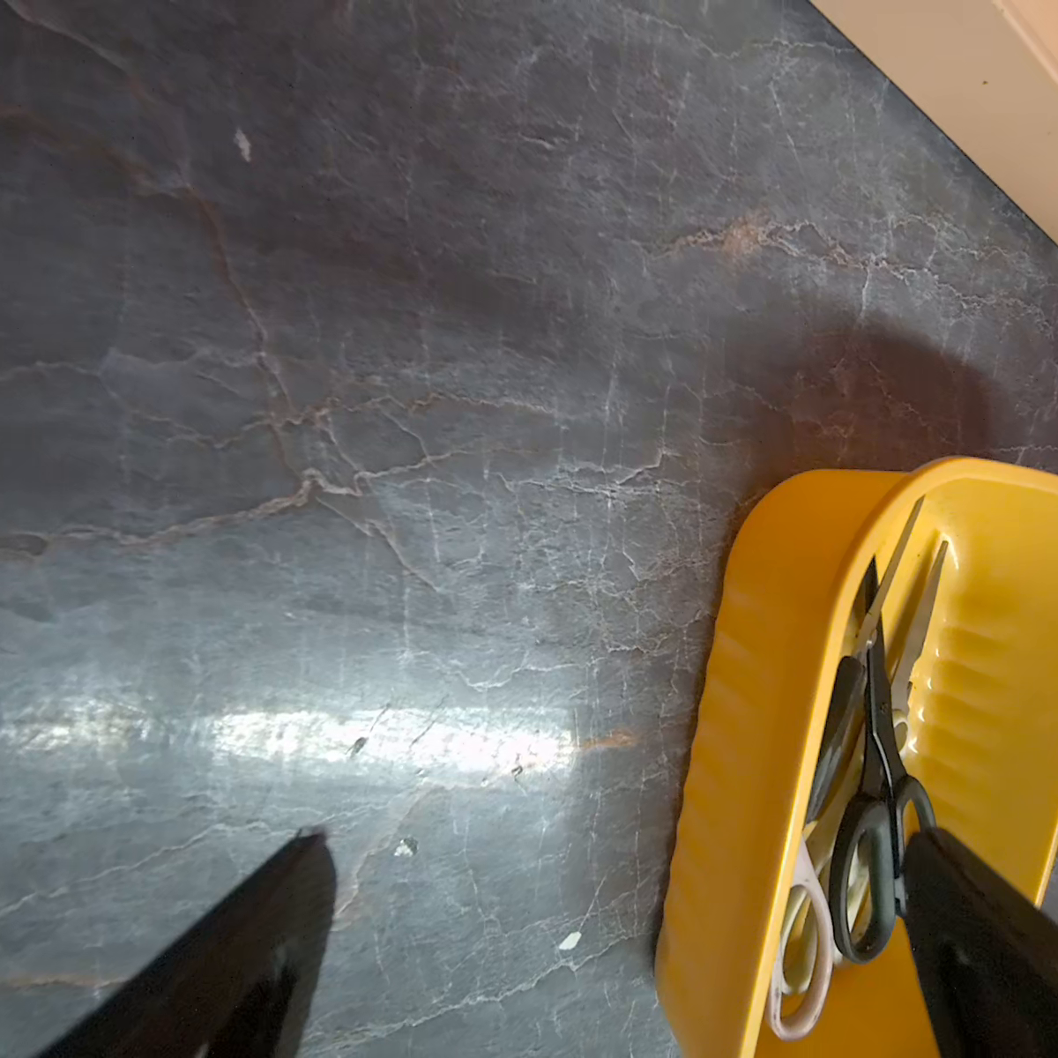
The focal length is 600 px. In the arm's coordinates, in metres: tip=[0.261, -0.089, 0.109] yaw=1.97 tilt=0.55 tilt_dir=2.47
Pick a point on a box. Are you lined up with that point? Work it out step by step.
Box: pixel (732, 733)
Where the gripper would land: (464, 638)
Offset right in the image ≈ 0.079 m
Offset up in the image ≈ -0.037 m
Image right, in the arm's axes = (cos(yaw), sin(yaw)) = (cos(1.97), sin(1.97)) = (-0.389, 0.921)
Image up, in the arm's axes = (-sin(yaw), cos(yaw)) = (-0.921, -0.389)
Move = offset right * image right + offset up * image up = 0.079 * (-0.389, 0.921) + (-0.037) * (-0.921, -0.389) = (0.003, 0.087) m
Goal = tip + move = (0.261, -0.089) + (0.003, 0.087) = (0.264, -0.002) m
Length of the move = sqrt(0.003^2 + 0.087^2) = 0.087 m
Lined up (within 0.02 m)? 0.087 >= 0.02, so no
